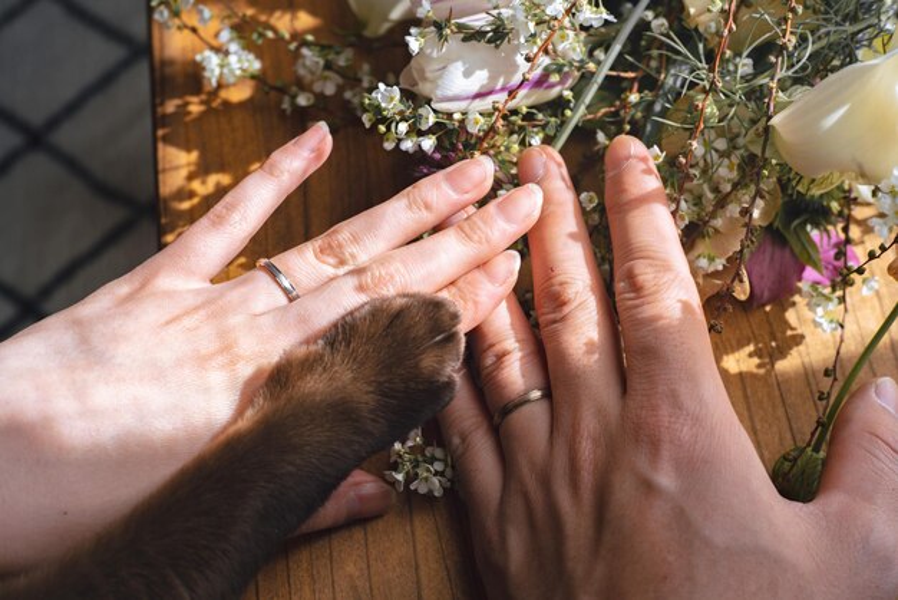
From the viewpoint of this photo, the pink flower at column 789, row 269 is 48.0cm away.
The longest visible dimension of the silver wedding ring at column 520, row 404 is 1.9cm.
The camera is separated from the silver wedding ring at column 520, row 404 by 46.6cm.
